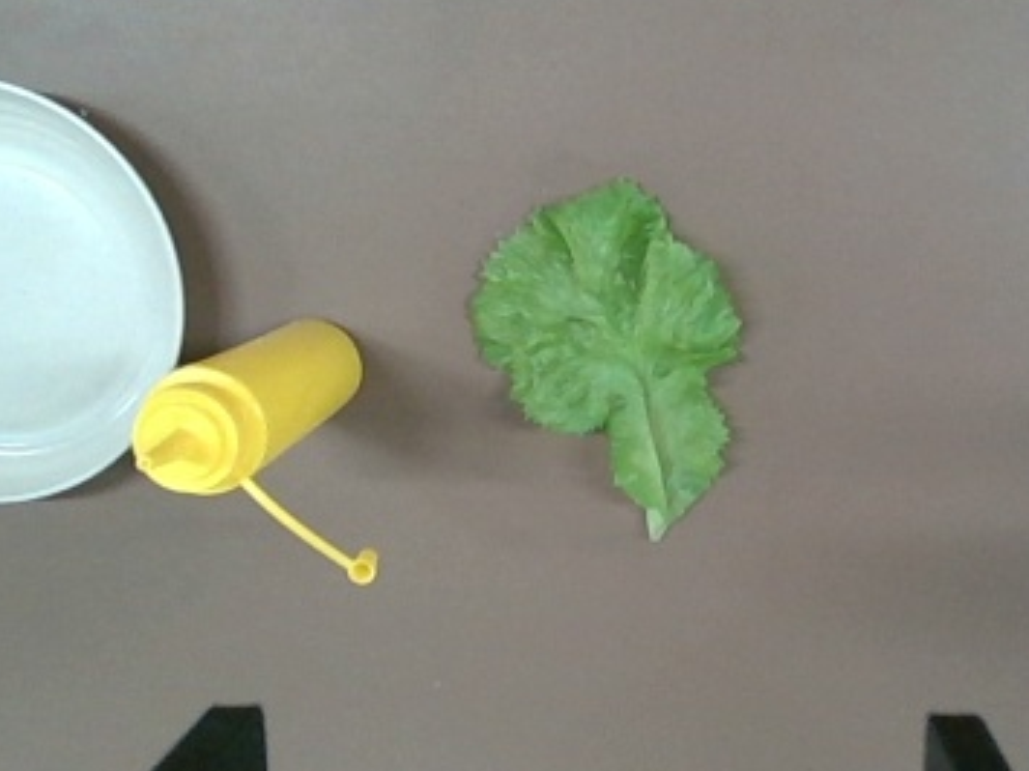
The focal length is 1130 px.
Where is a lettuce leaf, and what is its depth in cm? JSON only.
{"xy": [604, 320], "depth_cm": 52.5}
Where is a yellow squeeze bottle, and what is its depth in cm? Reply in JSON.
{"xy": [230, 413], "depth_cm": 39.5}
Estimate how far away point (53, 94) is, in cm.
52.2
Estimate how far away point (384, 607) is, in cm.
56.5
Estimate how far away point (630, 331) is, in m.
0.525
